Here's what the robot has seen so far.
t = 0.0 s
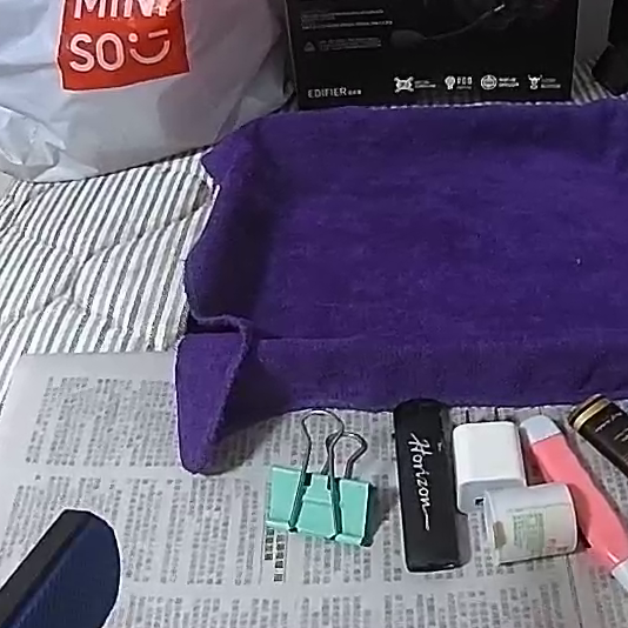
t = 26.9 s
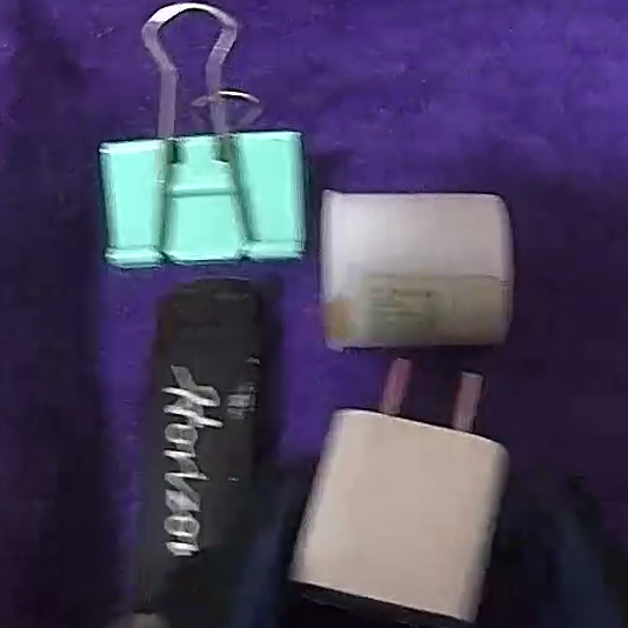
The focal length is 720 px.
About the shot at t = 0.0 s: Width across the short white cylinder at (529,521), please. Just about 3.4cm.
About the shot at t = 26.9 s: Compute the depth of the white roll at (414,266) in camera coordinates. About 12.2cm.
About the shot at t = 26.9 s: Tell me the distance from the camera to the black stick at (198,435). I'd estimate 12.0cm.
